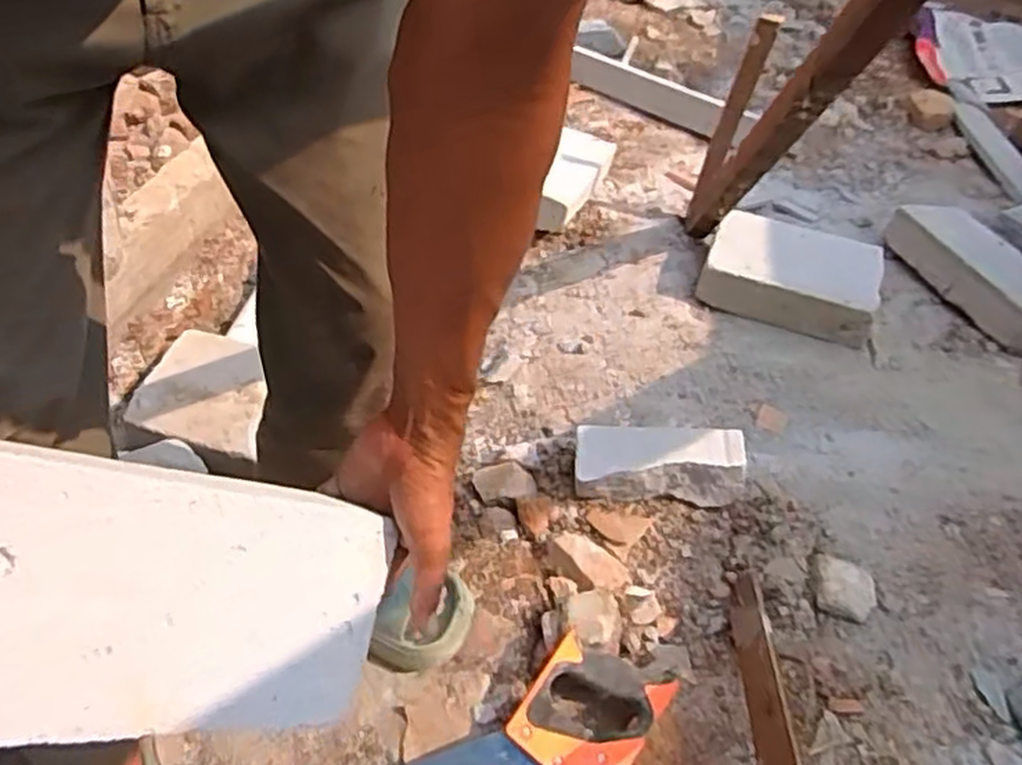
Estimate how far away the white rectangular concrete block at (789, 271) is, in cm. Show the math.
Endpoints: (706, 254), (880, 301)
True span: about 28.6 cm
Span in pixels = sqrt((880 - 706)^2 + (301 - 254)^2) = 180 px
Focal length: about 780 px
Distance = focal length * true span / span in pixels = 780 * 28.6 / 180 = 123.9 cm
